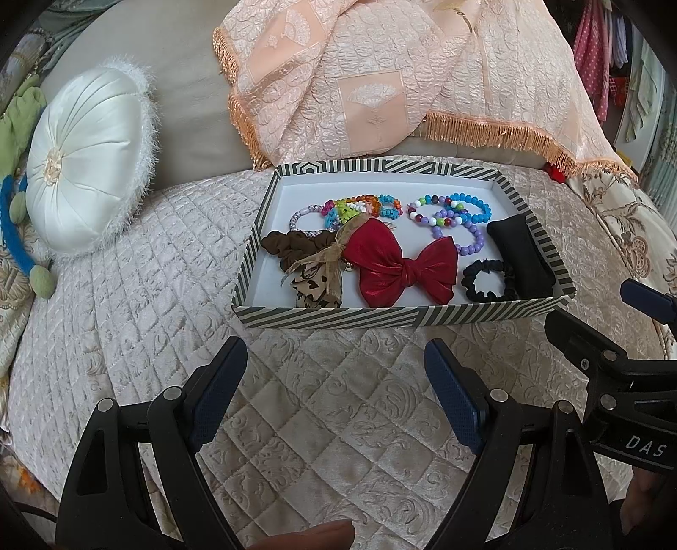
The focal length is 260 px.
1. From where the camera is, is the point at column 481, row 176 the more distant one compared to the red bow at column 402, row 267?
yep
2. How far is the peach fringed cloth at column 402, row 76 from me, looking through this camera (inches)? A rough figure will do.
12
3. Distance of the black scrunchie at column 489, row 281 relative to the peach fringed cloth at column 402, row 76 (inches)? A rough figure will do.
13
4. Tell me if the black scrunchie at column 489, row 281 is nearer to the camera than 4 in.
nope
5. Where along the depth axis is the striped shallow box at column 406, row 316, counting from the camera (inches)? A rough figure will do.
8
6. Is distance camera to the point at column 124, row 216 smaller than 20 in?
yep
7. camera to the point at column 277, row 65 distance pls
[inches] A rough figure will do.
11
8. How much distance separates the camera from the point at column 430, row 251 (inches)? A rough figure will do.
9
